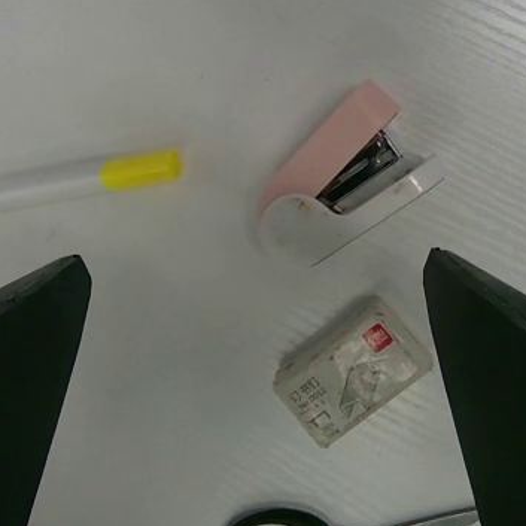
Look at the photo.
Input: So is the stapler left of the fingers, or right of them?
Output: Right.
Input: Would the stapler remain out ahead of the end effector after it moves 0.93 inches forward? Reply YES or NO.
Output: YES.
